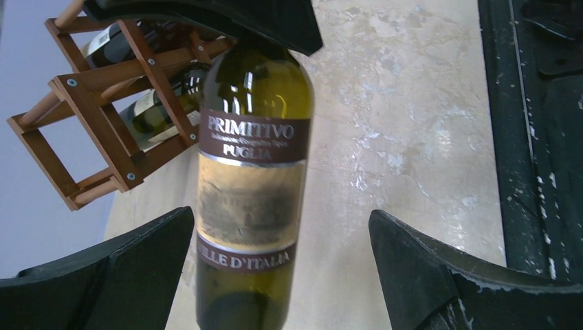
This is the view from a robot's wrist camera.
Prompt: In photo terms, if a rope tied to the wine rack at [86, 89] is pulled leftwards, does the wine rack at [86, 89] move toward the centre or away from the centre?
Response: Away from the centre.

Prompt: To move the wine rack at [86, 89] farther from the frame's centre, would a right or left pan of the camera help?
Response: Right.

